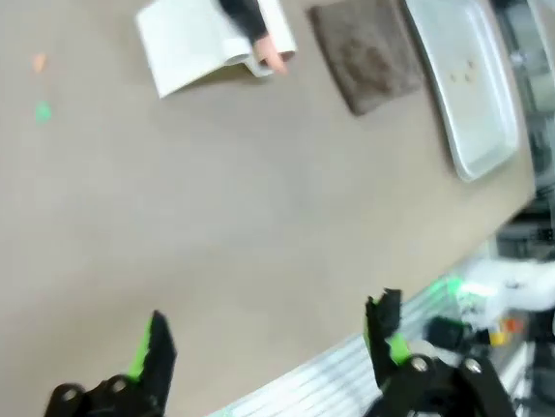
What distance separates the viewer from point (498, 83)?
26.22 inches

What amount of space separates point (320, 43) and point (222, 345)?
0.400m

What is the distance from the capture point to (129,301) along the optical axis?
0.322m

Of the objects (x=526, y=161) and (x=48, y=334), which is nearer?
(x=48, y=334)

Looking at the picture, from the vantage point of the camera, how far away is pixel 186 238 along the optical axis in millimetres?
352

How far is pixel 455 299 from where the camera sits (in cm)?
79.7

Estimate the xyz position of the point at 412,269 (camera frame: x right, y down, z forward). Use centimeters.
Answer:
(21.3, 9.4, 51.6)

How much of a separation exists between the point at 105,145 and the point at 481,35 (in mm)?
798

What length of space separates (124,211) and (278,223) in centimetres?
17.3

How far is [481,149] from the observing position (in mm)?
621

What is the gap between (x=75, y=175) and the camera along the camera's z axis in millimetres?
299

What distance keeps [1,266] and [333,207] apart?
1.267 feet

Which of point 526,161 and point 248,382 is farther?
point 526,161

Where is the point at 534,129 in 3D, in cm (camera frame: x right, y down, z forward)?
(143.6, -46.4, 155.6)

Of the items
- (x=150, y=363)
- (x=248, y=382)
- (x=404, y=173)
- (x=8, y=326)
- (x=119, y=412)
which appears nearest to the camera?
(x=119, y=412)

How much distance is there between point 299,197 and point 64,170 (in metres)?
0.263

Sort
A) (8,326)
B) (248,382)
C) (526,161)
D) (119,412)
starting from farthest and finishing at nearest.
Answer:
(526,161) > (248,382) > (8,326) > (119,412)

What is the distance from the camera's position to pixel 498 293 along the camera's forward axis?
0.729m

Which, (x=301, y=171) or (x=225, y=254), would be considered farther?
(x=301, y=171)

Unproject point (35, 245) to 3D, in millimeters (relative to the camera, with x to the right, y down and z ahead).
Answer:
(-232, 32, 278)

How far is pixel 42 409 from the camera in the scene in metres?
0.266

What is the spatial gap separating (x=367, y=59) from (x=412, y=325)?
59.3cm

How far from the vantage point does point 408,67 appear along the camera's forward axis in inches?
19.60
